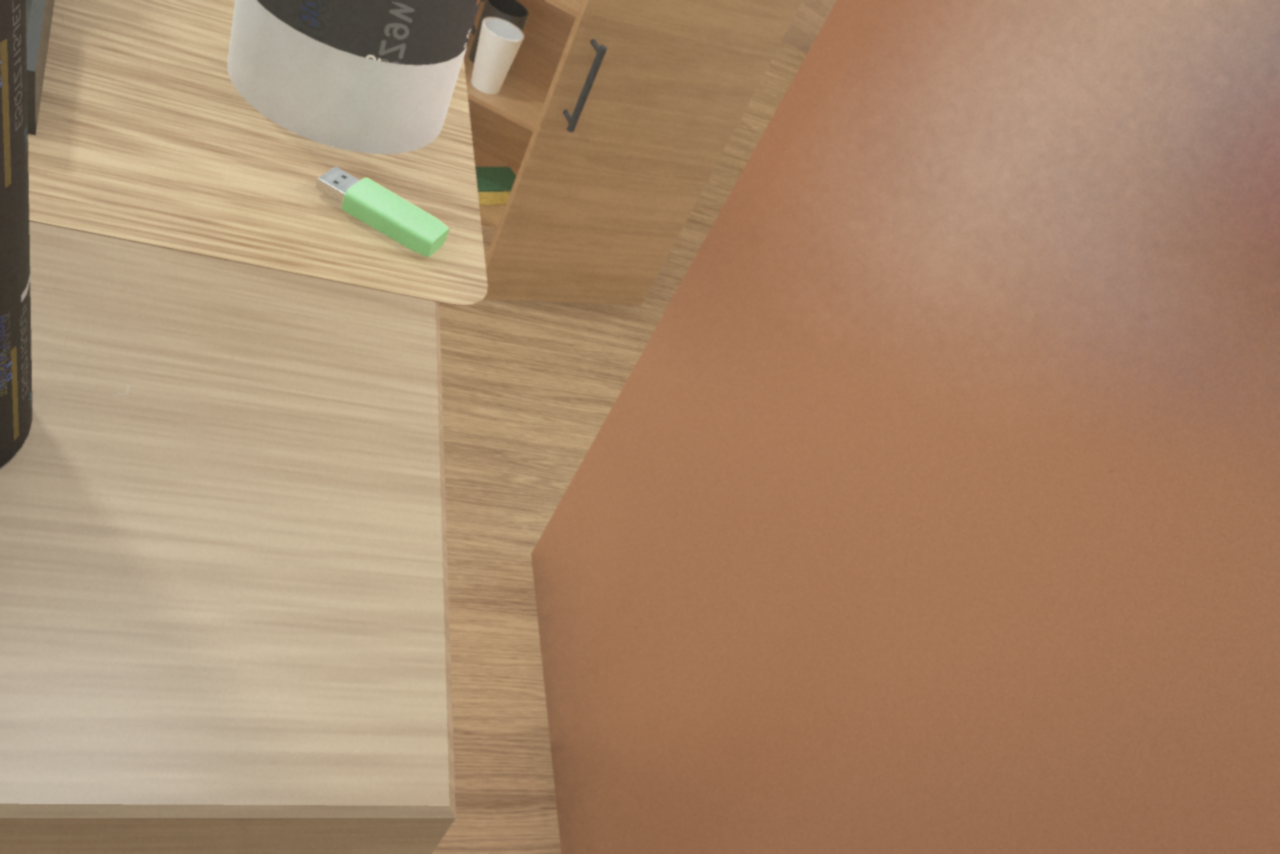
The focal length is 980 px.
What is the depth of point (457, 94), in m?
0.449
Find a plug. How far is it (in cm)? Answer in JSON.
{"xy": [385, 211], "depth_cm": 35.3}
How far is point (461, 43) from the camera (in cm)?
38.4
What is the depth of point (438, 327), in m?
0.339
